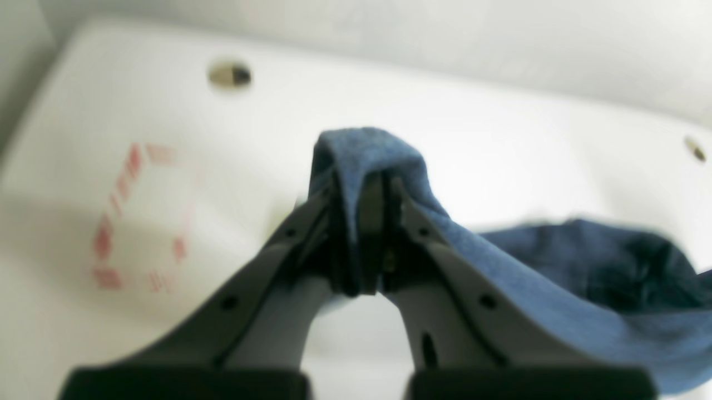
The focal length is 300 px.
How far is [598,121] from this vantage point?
57.2 cm

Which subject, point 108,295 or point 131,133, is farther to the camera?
point 131,133

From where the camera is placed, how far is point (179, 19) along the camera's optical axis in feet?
1.740

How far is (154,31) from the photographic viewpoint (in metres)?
0.555

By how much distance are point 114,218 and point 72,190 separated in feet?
0.247

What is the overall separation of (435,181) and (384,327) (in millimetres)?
222

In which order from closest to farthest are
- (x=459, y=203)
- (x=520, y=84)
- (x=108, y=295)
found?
(x=108, y=295)
(x=459, y=203)
(x=520, y=84)

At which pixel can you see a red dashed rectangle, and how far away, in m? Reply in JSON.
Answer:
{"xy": [139, 222], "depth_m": 0.363}

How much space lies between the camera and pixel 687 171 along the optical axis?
20.52 inches

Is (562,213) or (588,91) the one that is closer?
(562,213)

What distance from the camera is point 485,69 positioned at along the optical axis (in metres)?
0.572

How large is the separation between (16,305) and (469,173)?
56.5 cm

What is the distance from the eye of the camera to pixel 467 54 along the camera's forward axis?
0.552 metres

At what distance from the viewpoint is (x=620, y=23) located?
0.497m

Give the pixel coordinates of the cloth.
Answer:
(367, 150)

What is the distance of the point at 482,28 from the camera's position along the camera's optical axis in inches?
20.31

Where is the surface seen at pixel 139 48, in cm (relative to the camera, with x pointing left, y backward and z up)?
(39.7, -53.3, 27.6)

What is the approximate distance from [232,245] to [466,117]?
43.1cm

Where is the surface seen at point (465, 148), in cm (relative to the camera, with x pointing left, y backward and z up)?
(-16.9, -49.2, 8.9)
